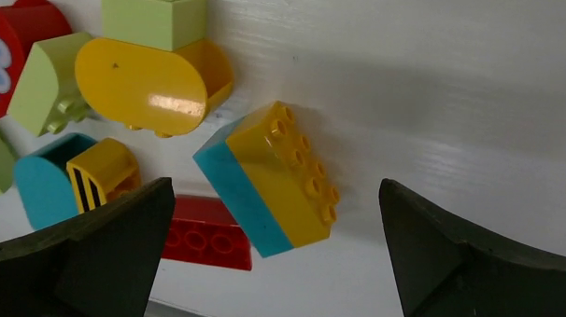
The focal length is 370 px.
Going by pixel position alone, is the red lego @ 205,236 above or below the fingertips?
Below.

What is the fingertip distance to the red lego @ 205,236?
~0.073 m.

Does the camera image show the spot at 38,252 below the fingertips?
Yes.

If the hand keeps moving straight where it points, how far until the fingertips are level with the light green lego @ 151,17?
~0.047 m.

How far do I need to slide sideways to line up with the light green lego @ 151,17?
Left 0.048 m.

